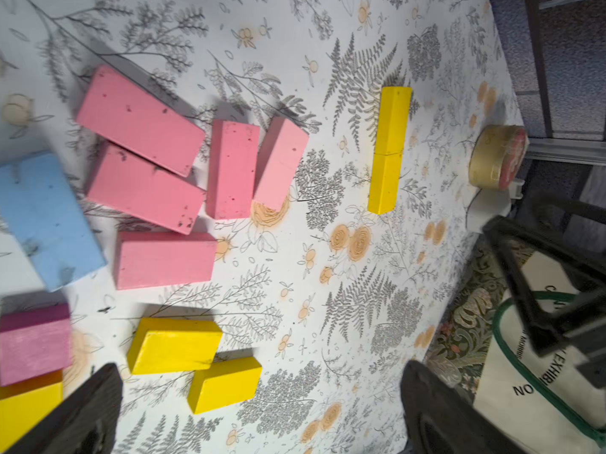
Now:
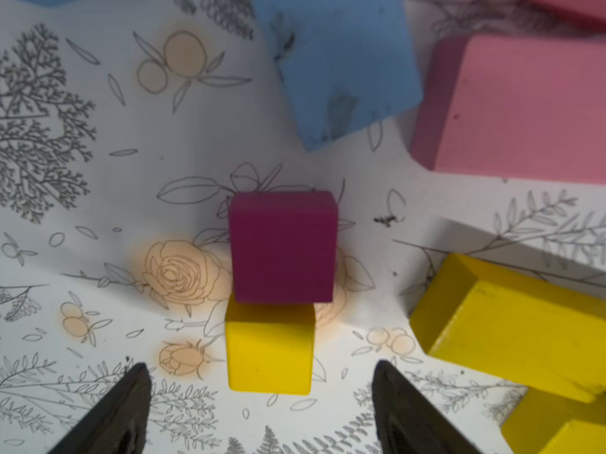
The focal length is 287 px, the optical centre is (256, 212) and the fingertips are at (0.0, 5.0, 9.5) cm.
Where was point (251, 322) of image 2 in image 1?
[14, 396]
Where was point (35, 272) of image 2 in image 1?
out of view
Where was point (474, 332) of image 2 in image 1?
[152, 355]
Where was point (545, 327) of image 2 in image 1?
[181, 341]
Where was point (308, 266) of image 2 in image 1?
[54, 348]
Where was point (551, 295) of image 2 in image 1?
[181, 327]
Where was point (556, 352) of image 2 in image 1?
[188, 351]
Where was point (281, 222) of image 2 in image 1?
[34, 328]
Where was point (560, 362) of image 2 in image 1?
[191, 355]
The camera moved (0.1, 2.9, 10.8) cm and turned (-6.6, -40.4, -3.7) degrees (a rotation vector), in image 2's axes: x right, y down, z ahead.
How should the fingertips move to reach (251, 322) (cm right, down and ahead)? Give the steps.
In image 1: (14, 396)
Lens distortion: small, but non-square pixels can throw off triangulation
Depth ≈ 9.1 cm
Right of the camera ≈ -0.2 cm
Down from the camera ≈ 3.3 cm
From the fingertips = (right, down, depth) − fingertips = (-0.2, 3.3, 9.1) − (0.0, 5.0, 9.5) = (-0.2, -1.7, -0.4) cm
Between the fingers? maybe
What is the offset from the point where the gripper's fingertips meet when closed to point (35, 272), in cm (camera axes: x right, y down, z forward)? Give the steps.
In image 1: out of view, so can't triangulate
Depth ≈ 10.9 cm
Right of the camera = (x − centre x) × depth ÷ focal length = (35 − 256) × 10.9 ÷ 287 = -8.4 cm
Down from the camera = (y − centre y) × depth ÷ focal length = (272 − 212) × 10.9 ÷ 287 = 2.3 cm
From the fingertips = (right, down, depth) − fingertips = (-8.4, 2.3, 10.9) − (0.0, 5.0, 9.5) = (-8.4, -2.7, 1.4) cm
Between the fingers? no
